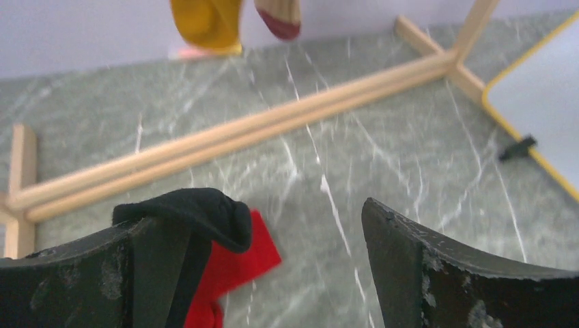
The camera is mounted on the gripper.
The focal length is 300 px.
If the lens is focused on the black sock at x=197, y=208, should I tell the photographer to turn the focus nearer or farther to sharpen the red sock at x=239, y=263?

farther

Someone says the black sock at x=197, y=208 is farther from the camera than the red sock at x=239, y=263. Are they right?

no

